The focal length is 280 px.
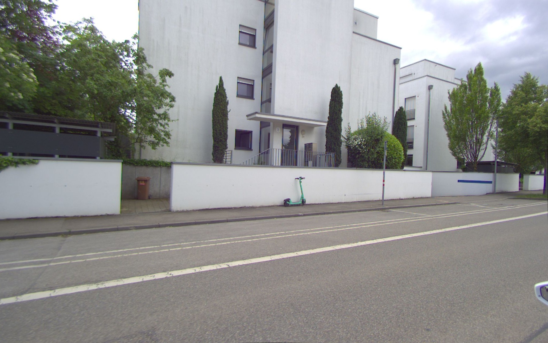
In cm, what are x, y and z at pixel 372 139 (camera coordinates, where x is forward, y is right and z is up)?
(1541, 529, 177)

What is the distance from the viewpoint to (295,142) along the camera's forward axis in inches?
614

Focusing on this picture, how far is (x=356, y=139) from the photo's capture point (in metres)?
14.8

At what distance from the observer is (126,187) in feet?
38.8

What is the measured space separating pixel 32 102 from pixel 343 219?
1260 cm

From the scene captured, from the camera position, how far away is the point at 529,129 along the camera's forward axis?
21407mm

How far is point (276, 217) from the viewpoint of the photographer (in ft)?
30.8

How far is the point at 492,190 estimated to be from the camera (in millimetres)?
23620

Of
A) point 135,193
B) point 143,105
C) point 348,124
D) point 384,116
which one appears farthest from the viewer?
point 384,116

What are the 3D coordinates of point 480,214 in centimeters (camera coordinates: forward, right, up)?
(1116, 813, -154)

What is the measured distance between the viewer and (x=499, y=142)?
25040 mm

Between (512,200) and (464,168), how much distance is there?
28.7 feet

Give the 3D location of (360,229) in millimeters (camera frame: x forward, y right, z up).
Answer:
(7729, 2312, -1468)

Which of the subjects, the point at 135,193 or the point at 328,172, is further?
the point at 328,172

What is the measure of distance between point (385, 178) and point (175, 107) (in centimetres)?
1184

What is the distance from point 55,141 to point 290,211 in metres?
7.50

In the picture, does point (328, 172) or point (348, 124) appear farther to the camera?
point (348, 124)

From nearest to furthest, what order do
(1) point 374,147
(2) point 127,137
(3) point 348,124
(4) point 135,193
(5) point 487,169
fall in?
(4) point 135,193 < (2) point 127,137 < (1) point 374,147 < (3) point 348,124 < (5) point 487,169

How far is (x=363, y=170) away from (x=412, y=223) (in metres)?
6.09

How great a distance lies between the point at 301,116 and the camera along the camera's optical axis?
1430cm

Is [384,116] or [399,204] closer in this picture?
[399,204]

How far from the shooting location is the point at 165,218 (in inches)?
328

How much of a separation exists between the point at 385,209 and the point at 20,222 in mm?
12416
